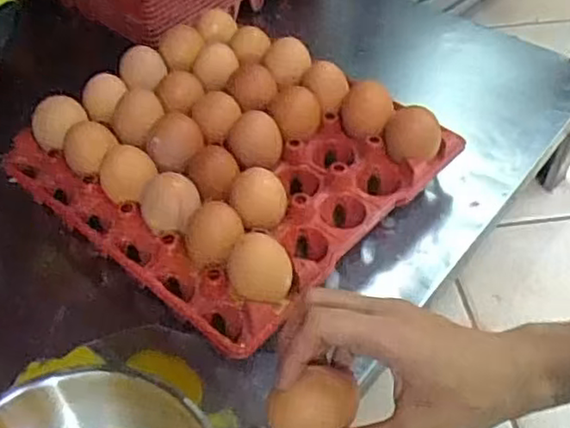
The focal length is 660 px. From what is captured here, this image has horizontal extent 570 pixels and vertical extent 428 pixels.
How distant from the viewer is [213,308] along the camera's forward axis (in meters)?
0.459

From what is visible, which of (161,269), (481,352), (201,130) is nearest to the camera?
(481,352)

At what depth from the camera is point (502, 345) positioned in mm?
372

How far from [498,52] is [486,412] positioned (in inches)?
19.27

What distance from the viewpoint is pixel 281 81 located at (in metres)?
0.584

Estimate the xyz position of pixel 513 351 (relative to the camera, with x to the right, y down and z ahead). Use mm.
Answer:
(127, 77, 368)

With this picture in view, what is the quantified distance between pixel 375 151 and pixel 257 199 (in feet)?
0.398

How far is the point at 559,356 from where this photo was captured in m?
0.364

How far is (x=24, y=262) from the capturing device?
0.670m

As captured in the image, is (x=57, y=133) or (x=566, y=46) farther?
(x=566, y=46)

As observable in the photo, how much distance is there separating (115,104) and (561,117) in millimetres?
432

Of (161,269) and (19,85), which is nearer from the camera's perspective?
(161,269)

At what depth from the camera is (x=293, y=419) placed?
376 mm

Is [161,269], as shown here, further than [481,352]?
Yes

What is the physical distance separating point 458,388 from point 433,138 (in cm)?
25.4

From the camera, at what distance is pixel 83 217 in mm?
516

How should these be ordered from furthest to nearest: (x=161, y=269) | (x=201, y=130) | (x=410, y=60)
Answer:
(x=410, y=60) > (x=201, y=130) > (x=161, y=269)

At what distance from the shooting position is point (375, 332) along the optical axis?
0.361m

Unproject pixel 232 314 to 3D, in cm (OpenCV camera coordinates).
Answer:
(-3.7, 7.1, 45.8)

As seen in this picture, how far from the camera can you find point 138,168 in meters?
0.507

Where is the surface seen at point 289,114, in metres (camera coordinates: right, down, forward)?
(0.004, -0.085, 0.567)

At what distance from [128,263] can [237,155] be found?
129 mm

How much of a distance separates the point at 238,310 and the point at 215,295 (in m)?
0.019
